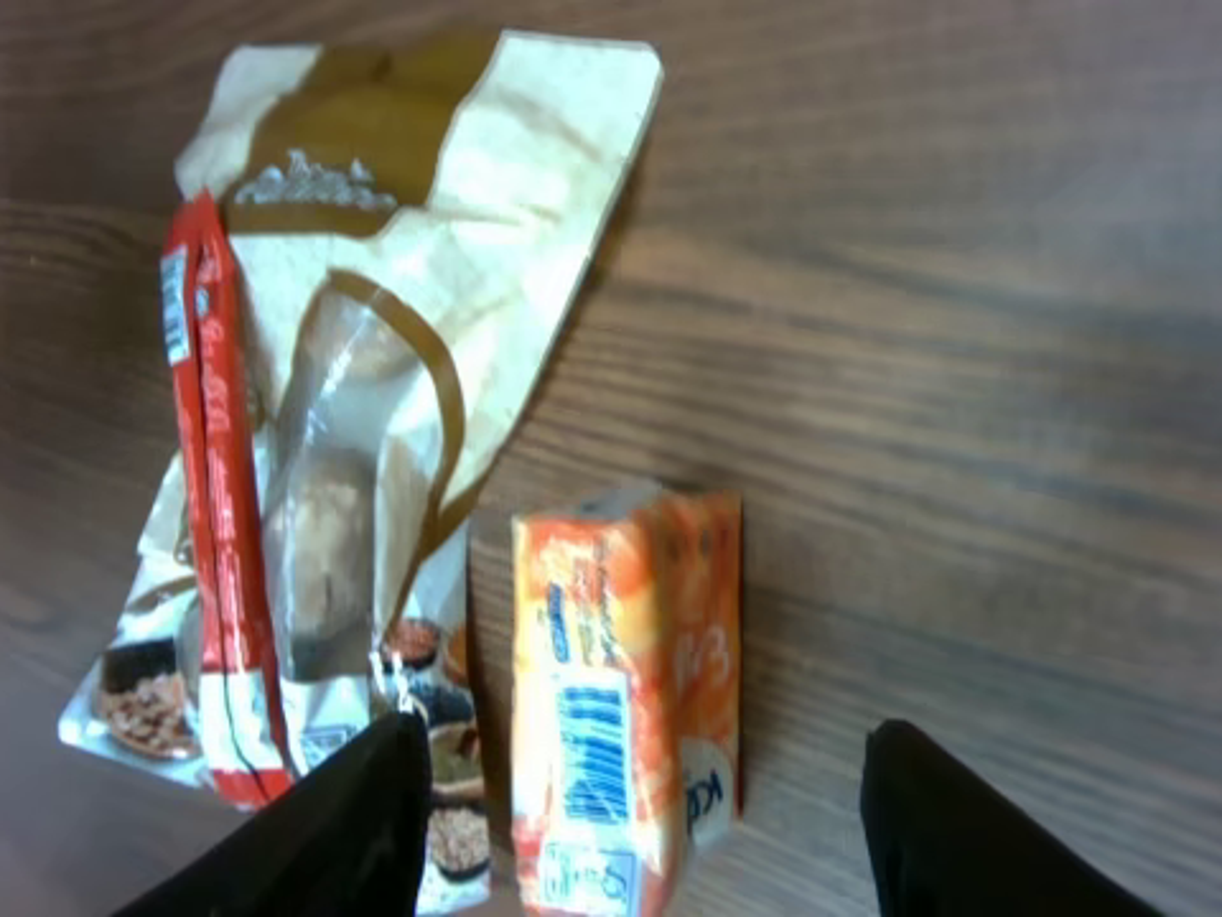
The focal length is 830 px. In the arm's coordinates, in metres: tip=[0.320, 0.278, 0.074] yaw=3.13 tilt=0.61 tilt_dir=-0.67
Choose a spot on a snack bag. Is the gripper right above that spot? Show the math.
Snack bag: at (630, 561)
Going straight down, the gripper lands at: (856, 601)
Offset right in the image ≈ -0.025 m
Offset up in the image ≈ 0.014 m
Image right, in the arm's axes = (cos(yaw), sin(yaw)) = (cos(3.13), sin(3.13)) = (-1.000, 0.012)
Image up, in the arm's axes = (-sin(yaw), cos(yaw)) = (-0.012, -1.000)
Move = offset right * image right + offset up * image up = -0.025 * (-1.000, 0.012) + 0.014 * (-0.012, -1.000) = (0.025, -0.014) m
New position = tip + move = (0.320, 0.278) + (0.025, -0.014) = (0.345, 0.264) m
Distance to move = sqrt(0.025^2 + (-0.014)^2) = 0.029 m
Lined up (within 0.02 m)? 0.029 >= 0.02, so no
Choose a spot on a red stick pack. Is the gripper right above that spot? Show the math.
Red stick pack: at (240, 717)
Going straight down, the gripper lands at: (856, 601)
Offset right in the image ≈ -0.139 m
Offset up in the image ≈ -0.038 m
Image right, in the arm's axes = (cos(yaw), sin(yaw)) = (cos(3.13), sin(3.13)) = (-1.000, 0.012)
Image up, in the arm's axes = (-sin(yaw), cos(yaw)) = (-0.012, -1.000)
Move = offset right * image right + offset up * image up = -0.139 * (-1.000, 0.012) + (-0.038) * (-0.012, -1.000) = (0.139, 0.036) m
New position = tip + move = (0.320, 0.278) + (0.139, 0.036) = (0.459, 0.314) m
Distance to move = sqrt(0.139^2 + 0.036^2) = 0.144 m
Lined up (within 0.02 m)? 0.144 >= 0.02, so no
